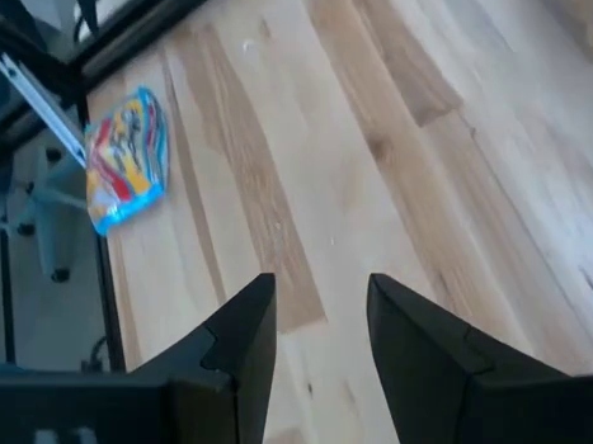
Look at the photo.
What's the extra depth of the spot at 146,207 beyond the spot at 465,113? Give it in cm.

Roughly 13.2 centimetres.

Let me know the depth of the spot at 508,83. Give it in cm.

Roughly 32.1 centimetres.

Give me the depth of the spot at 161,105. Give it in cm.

Roughly 48.9 centimetres.

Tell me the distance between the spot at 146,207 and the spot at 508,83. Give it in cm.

Roughly 37.6 centimetres.

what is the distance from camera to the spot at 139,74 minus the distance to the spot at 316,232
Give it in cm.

Roughly 15.4 centimetres.

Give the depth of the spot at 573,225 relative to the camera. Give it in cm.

Roughly 28.3 centimetres.

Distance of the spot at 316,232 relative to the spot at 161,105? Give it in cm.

Roughly 26.5 centimetres.

